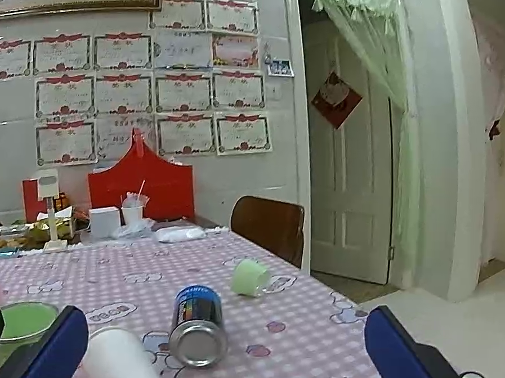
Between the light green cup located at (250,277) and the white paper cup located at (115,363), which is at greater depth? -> the light green cup
